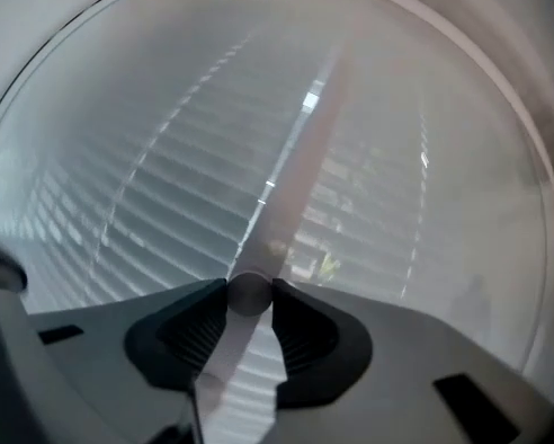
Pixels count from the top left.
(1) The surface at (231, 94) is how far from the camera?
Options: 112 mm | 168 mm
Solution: 168 mm
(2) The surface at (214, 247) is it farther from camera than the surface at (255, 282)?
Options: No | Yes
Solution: Yes
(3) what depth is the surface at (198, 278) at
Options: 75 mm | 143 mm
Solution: 143 mm
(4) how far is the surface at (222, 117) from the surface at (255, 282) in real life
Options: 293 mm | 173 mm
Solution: 173 mm
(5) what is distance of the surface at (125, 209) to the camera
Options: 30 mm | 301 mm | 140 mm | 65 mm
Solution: 140 mm
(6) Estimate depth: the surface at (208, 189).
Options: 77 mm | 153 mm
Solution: 153 mm
